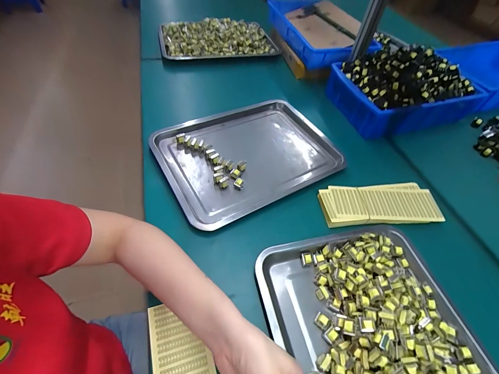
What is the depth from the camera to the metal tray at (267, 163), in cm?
57.5
